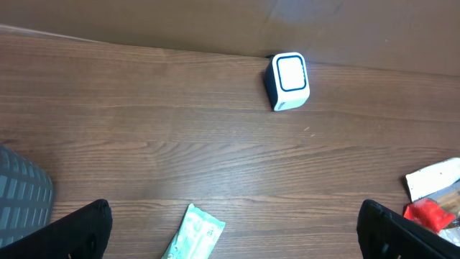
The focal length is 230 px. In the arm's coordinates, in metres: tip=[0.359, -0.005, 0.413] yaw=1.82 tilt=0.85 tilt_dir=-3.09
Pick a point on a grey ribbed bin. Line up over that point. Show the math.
Grey ribbed bin: pixel (26, 184)
Where the gripper would land: (185, 218)
Gap right in the picture ≈ -0.240 m
Gap up in the picture ≈ 0.042 m
Picture right, in the arm's axes = (cos(yaw), sin(yaw)) = (cos(1.82), sin(1.82)) = (-0.247, 0.969)
Picture up, in the arm's axes = (-sin(yaw), cos(yaw)) = (-0.969, -0.247)
Move = gap right × picture right + gap up × picture up = -0.240 × (-0.247, 0.969) + 0.042 × (-0.969, -0.247) = (0.019, -0.243) m
New position = tip + move = (0.359, -0.005) + (0.019, -0.243) = (0.378, -0.248) m
Length of the move = √(0.019² + (-0.243)²) = 0.244 m
Lined up to begin with (within 0.02 m)? 0.244 ≥ 0.02, so no
